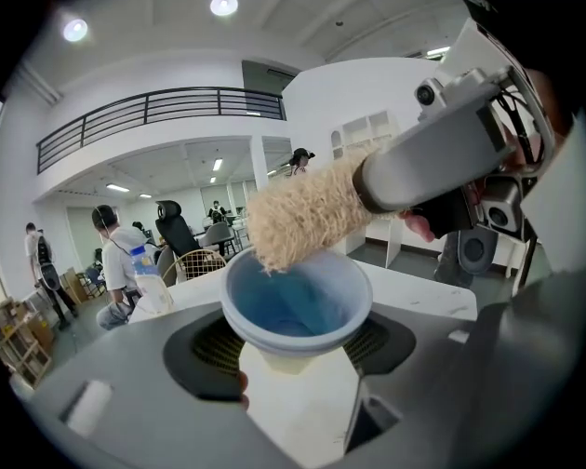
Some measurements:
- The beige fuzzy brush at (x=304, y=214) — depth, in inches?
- 2.1 in
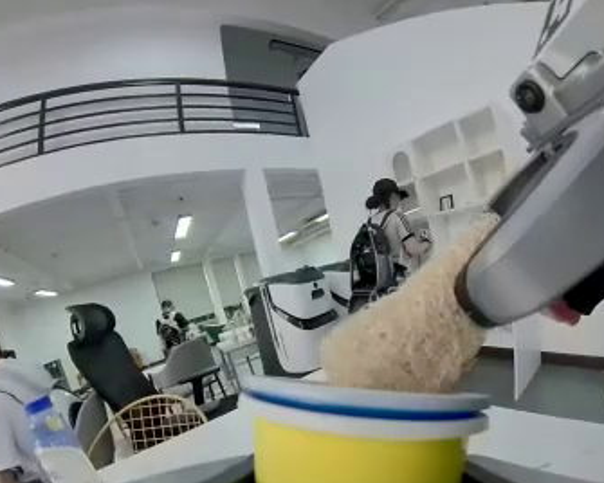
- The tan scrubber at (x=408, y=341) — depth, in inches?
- 2.8 in
